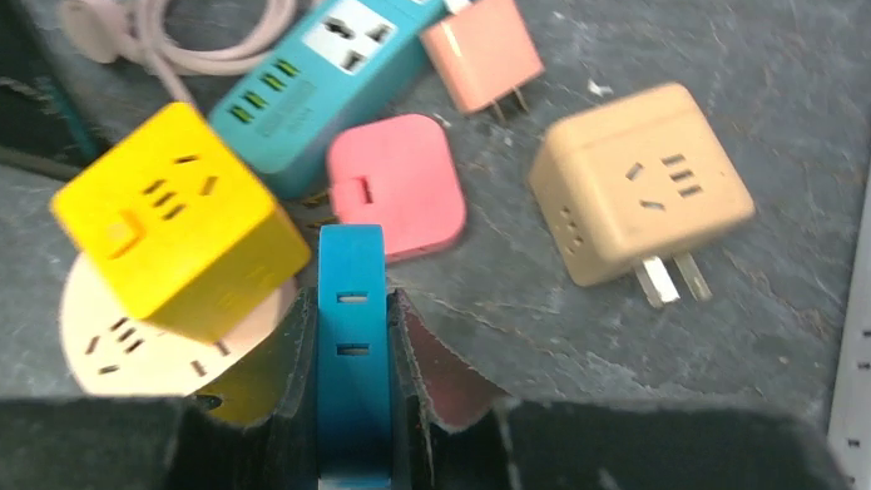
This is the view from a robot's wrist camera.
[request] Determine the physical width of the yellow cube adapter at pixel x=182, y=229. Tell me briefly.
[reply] Somewhere near 58 mm.
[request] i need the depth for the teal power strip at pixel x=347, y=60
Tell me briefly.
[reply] About 254 mm.
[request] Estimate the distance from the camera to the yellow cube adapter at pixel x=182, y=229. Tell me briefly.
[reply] Looks like 176 mm.
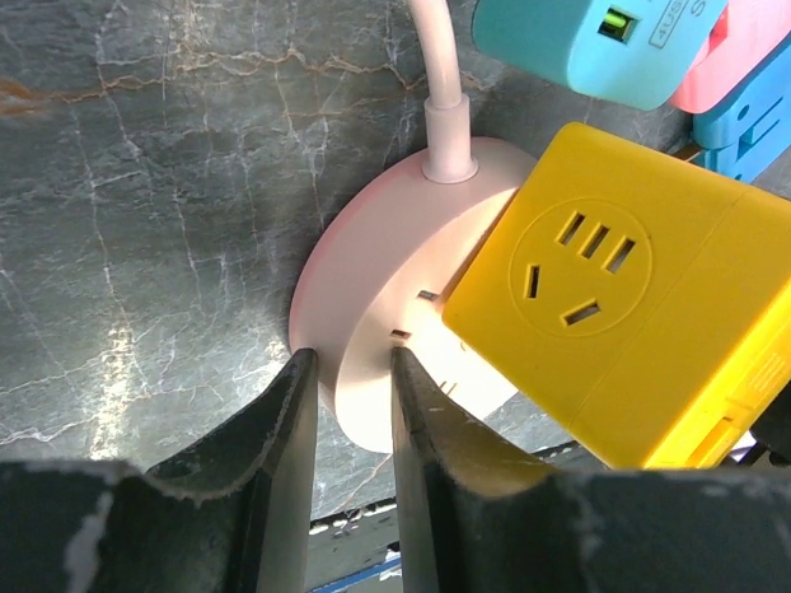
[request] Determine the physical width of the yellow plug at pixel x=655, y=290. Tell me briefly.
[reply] Somewhere near 70 mm.
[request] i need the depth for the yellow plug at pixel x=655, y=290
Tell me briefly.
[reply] About 106 mm.
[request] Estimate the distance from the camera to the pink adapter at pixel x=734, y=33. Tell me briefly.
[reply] Looks like 164 mm.
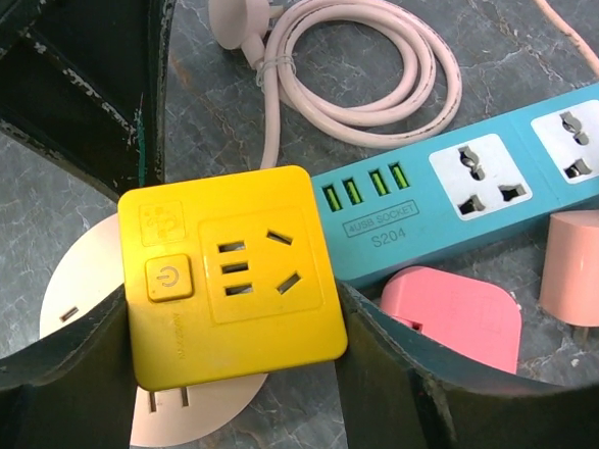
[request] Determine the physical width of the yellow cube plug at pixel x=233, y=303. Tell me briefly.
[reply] Somewhere near 57 mm.
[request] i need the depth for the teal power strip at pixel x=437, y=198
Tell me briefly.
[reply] About 188 mm.
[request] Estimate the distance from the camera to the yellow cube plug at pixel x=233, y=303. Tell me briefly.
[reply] Looks like 121 mm.
